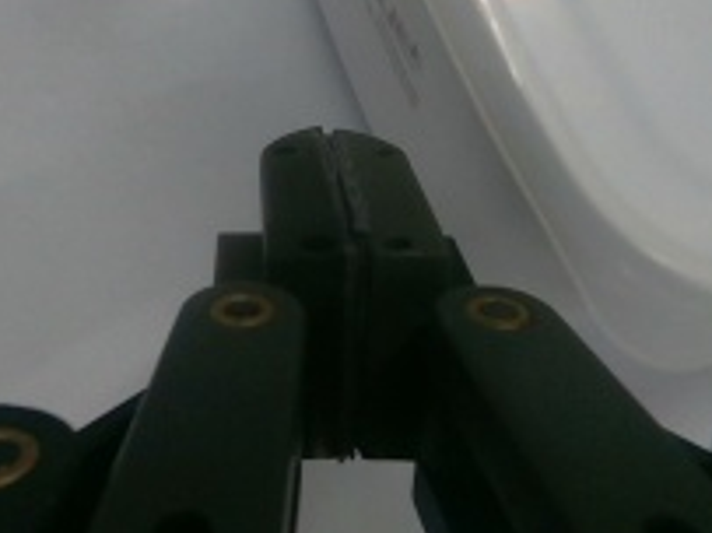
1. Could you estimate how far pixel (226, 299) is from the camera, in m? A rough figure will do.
approximately 0.08m
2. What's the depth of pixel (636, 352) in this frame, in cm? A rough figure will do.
approximately 16cm
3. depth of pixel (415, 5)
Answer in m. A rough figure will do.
approximately 0.15m
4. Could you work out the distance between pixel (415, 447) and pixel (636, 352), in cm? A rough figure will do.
approximately 9cm
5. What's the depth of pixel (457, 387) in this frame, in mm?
approximately 73mm
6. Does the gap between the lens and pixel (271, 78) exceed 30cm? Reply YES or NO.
NO
